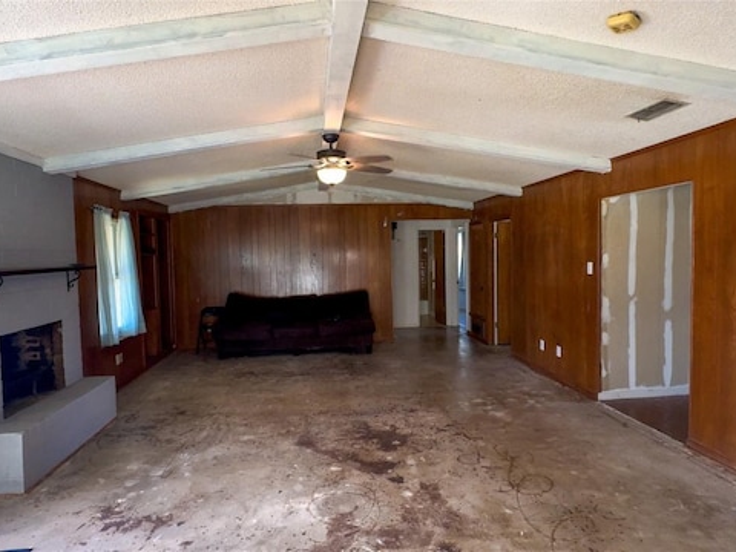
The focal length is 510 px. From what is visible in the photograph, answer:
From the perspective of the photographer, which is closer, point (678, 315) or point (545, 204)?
point (678, 315)

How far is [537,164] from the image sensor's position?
4.71 meters

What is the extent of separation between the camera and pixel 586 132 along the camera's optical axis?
3.74 m

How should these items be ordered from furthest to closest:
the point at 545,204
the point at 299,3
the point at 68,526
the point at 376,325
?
the point at 376,325 → the point at 545,204 → the point at 68,526 → the point at 299,3

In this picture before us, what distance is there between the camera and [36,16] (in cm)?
197

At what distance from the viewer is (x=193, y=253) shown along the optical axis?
7.93m

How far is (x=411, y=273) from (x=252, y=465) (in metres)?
6.42

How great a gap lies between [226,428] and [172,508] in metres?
1.33

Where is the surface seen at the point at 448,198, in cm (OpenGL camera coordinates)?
(126, 122, -797)

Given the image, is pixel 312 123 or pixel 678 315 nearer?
pixel 312 123

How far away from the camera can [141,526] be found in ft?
8.77

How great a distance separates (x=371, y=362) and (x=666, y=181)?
158 inches

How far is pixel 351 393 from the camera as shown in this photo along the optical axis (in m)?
5.21

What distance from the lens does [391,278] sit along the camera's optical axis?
8.49 meters

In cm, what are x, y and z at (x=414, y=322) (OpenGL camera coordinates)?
(88, -88, -957)

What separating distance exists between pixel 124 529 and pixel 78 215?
9.87ft

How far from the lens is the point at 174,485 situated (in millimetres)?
3155

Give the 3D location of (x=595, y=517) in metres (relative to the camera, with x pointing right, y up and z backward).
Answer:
(1.20, -1.28, -2.70)

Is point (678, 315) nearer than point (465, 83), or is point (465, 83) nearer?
point (465, 83)

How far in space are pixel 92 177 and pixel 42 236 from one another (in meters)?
1.06

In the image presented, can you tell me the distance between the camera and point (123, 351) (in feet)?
18.4

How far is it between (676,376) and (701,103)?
295 cm

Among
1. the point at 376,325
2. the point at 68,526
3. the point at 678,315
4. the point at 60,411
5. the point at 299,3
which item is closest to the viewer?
the point at 299,3
